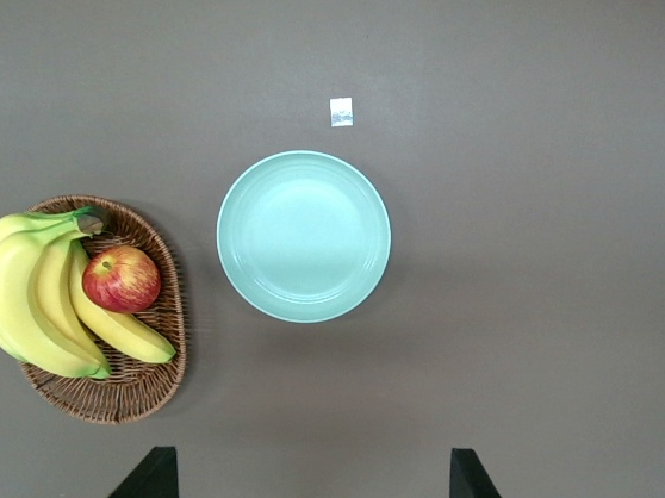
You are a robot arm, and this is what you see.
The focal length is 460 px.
The forward distance from the fingertips along the gripper's pointing direction to the small paper scrap near (341, 112) is 0.372 meters.
In the left-right direction, the small paper scrap near (341, 112) is displaced from the claw by 0.006 meters right.
In the gripper frame, the small paper scrap near (341, 112)'s up/down displacement from the approach line is 0.222 meters up.
